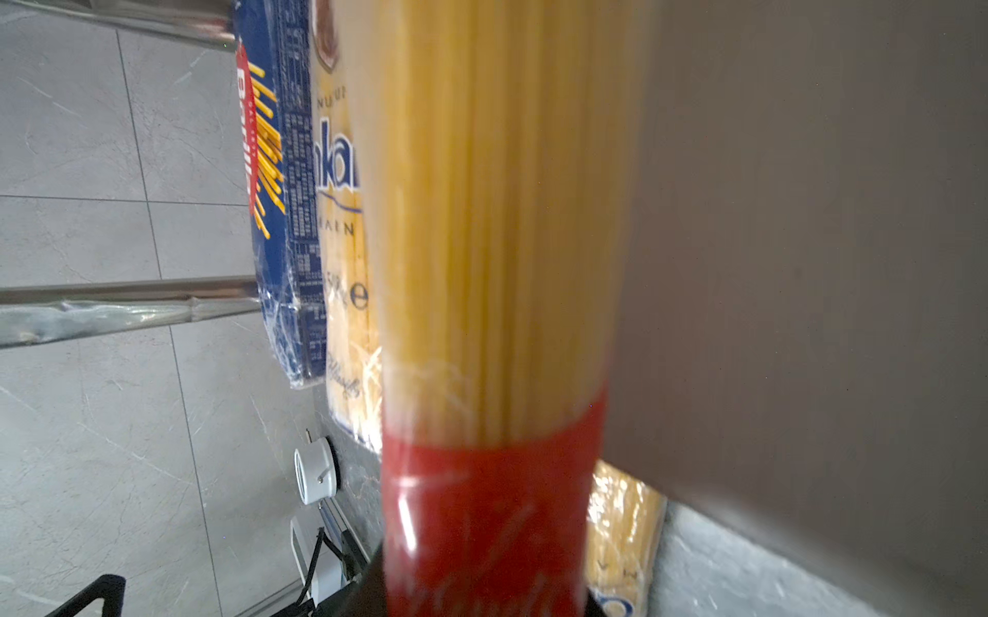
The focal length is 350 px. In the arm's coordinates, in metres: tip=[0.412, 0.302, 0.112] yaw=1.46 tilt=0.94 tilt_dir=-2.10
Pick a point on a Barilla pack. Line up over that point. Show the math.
Barilla pack: pixel (269, 22)
Spot straight below the gripper: (538, 465)
Offset right in the picture ≈ -0.136 m
Offset up in the picture ≈ 0.169 m
Picture right, in the arm's axes = (cos(yaw), sin(yaw)) = (cos(1.46), sin(1.46)) = (0.111, 0.994)
Picture up, in the arm's axes = (-sin(yaw), cos(yaw)) = (-0.994, 0.111)
Move = offset right × picture right + offset up × picture up = -0.136 × (0.111, 0.994) + 0.169 × (-0.994, 0.111) = (-0.183, -0.116) m
Target = tip + move = (0.412, 0.302) + (-0.183, -0.116) = (0.229, 0.186) m
Length of the move = √((-0.183)² + (-0.116)²) = 0.217 m
Lined up before moving (within 0.02 m)? 0.217 ≥ 0.02, so no
